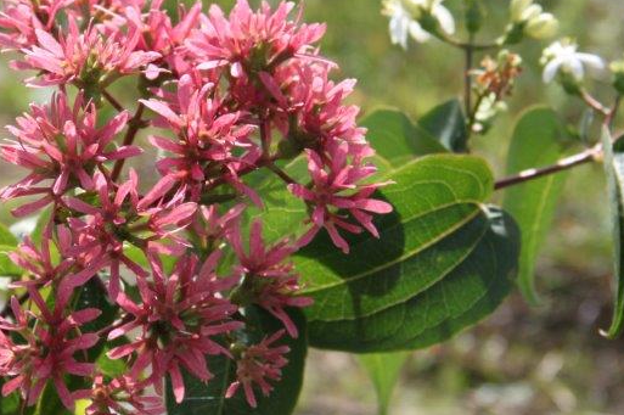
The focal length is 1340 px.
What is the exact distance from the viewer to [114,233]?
0.51 metres

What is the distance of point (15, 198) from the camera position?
0.55m

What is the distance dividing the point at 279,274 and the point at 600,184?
2.32 meters

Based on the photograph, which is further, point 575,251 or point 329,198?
point 575,251

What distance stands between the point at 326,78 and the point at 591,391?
6.47 feet

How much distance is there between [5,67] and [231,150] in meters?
2.55

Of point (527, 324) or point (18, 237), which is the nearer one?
point (18, 237)

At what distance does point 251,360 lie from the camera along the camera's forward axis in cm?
54

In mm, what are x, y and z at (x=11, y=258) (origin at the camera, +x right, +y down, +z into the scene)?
(-116, 20, 514)

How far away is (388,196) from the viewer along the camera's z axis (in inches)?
24.5

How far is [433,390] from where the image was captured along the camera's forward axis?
2348mm

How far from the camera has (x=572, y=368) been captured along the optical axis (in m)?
2.46

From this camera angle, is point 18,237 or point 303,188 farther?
point 18,237

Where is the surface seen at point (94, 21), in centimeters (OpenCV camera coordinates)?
(-10, -8, 60)

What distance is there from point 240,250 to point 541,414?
6.24 feet

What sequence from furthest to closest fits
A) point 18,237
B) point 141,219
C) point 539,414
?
point 539,414 → point 18,237 → point 141,219

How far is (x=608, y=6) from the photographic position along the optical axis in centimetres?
325

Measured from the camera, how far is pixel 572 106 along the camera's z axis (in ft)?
9.42

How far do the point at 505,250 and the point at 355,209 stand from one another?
0.13 metres

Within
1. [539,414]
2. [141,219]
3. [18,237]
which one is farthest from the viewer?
[539,414]

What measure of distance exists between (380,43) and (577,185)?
0.59m

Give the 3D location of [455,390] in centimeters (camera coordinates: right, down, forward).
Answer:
(24, 31, 232)

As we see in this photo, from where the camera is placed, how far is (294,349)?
58 centimetres
